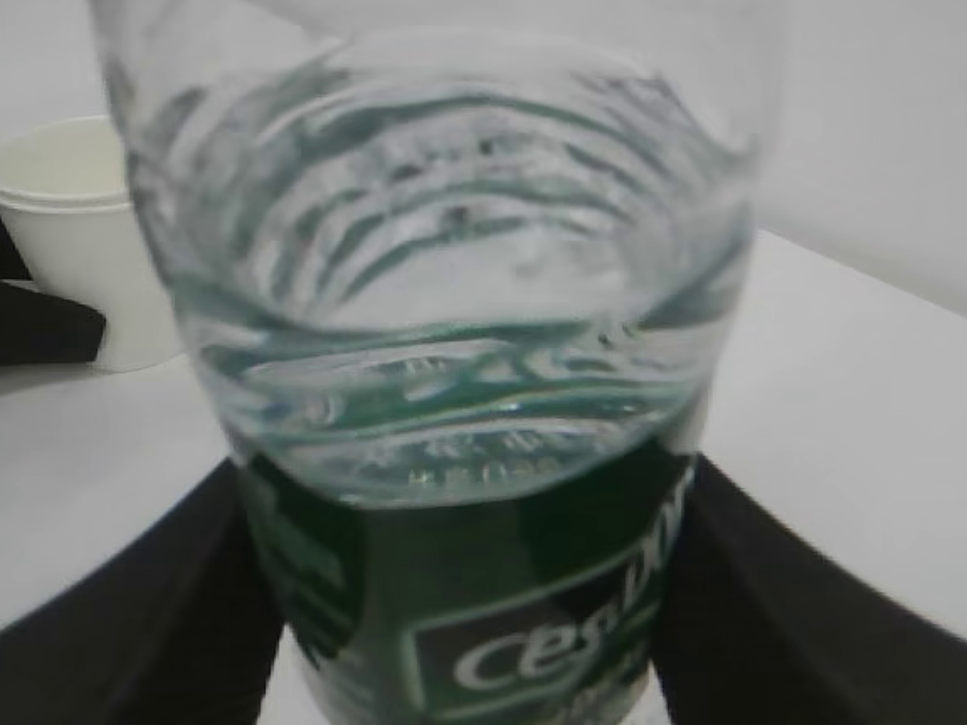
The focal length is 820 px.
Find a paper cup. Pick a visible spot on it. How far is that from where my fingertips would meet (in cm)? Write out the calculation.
Where the fingertips would meet: at (458, 464), depth: about 12.1 cm
Paper cup: at (52, 179), depth: about 30.6 cm
Forward = object depth - fingertip depth = 30.6 - 12.1 = 18.5 cm
Right of the fingertips: about -15.1 cm
Down from the fingertips: about -6.7 cm
Total distance = sqrt(forward^2 + right^2 + down^2) = sqrt(18.5^2 + (-15.1)^2 + (-6.7)^2) = 24.8 cm
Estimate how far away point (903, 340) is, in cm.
39.3
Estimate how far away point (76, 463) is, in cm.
31.0
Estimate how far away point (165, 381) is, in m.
0.350
